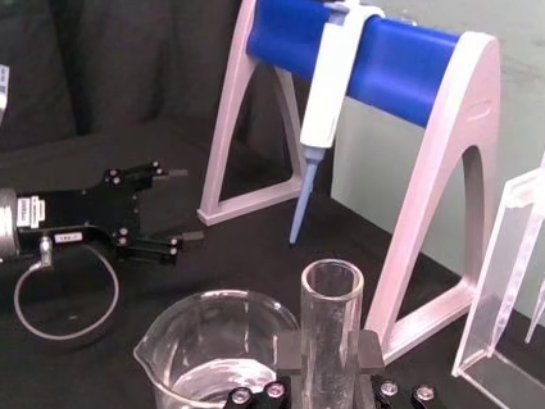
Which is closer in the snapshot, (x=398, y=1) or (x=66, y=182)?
(x=66, y=182)

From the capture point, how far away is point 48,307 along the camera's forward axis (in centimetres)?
49.7

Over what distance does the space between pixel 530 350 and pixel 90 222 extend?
0.411m

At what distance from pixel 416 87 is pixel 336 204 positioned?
314 mm

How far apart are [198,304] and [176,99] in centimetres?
65.3

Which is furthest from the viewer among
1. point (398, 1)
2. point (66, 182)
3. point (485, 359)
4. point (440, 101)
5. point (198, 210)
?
point (398, 1)

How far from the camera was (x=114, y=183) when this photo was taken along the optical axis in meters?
0.463

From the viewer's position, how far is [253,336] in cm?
36.1

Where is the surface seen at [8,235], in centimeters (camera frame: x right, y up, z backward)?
(-20.7, -2.4, -40.2)

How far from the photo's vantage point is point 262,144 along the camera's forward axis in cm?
101.3

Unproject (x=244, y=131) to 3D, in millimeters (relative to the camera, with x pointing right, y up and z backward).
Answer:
(-55, 145, -998)

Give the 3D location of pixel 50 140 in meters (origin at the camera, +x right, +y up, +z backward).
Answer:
(-0.360, 0.105, -0.825)

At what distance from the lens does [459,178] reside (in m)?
0.868

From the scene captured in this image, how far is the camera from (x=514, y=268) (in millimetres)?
377

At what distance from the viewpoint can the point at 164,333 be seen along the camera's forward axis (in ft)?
1.057

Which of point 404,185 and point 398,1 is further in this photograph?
point 404,185

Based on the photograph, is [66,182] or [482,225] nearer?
[482,225]

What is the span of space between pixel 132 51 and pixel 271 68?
0.354 meters

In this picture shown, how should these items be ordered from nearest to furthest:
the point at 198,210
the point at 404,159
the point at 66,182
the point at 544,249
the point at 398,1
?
1. the point at 198,210
2. the point at 66,182
3. the point at 544,249
4. the point at 398,1
5. the point at 404,159

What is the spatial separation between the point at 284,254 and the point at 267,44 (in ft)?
0.766

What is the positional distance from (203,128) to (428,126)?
1.904 ft

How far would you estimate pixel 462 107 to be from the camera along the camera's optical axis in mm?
344

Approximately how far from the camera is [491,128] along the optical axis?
0.381 m
